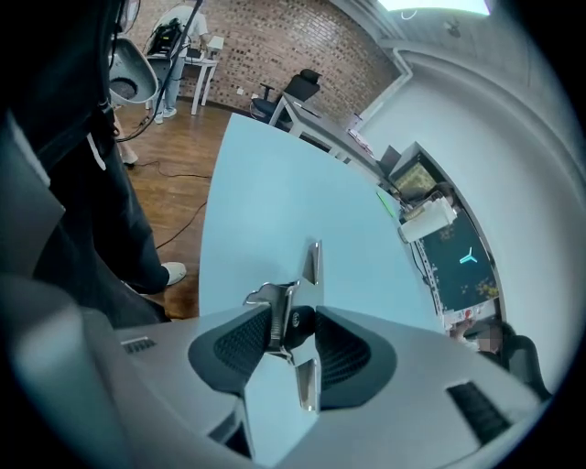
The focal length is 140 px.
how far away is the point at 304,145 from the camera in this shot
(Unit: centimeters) 34.4 cm
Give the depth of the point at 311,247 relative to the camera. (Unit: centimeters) 18.1 cm
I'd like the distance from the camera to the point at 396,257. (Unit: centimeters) 31.4 cm
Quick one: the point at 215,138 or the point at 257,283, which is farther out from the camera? the point at 215,138
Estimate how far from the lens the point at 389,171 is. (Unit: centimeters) 93.4 cm
